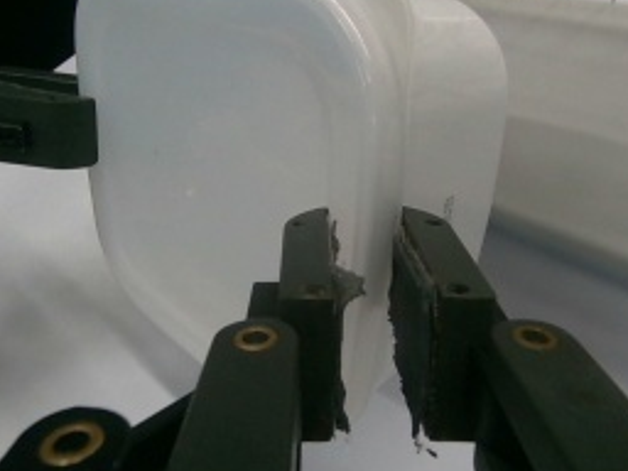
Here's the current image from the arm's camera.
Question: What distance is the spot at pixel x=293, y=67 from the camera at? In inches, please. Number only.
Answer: 4.5

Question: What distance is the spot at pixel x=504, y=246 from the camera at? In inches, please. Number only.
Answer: 9.0

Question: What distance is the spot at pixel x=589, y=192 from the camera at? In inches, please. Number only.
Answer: 8.4

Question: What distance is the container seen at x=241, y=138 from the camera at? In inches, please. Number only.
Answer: 5.7

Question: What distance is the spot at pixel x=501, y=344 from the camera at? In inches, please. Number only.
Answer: 2.7

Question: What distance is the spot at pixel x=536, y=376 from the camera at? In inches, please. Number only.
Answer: 2.4

